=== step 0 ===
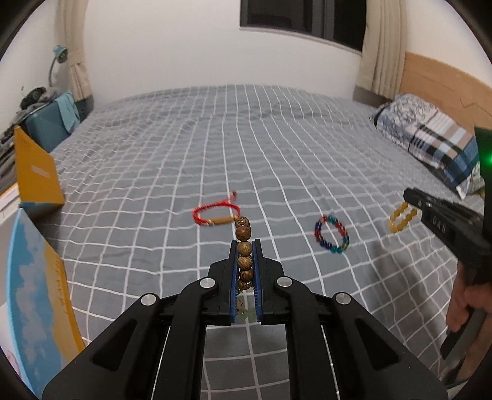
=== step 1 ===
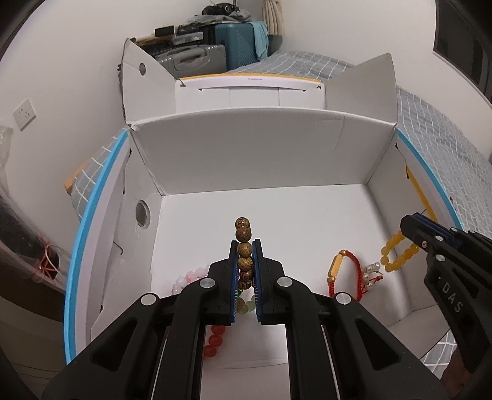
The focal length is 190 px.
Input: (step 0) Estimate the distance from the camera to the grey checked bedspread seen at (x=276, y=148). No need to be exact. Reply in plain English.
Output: Looking through the camera, the grey checked bedspread seen at (x=276, y=148) is about 50cm away.
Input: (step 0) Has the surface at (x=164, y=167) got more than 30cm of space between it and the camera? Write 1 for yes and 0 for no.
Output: 1
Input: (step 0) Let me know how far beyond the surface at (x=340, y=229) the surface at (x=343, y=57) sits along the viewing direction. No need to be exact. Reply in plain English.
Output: The front-to-back separation from the surface at (x=340, y=229) back to the surface at (x=343, y=57) is 53cm.
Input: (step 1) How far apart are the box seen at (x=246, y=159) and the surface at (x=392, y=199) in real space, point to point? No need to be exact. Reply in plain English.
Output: The Euclidean distance from the box seen at (x=246, y=159) to the surface at (x=392, y=199) measures 21cm.
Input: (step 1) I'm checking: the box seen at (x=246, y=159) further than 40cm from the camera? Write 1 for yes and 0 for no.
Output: 0
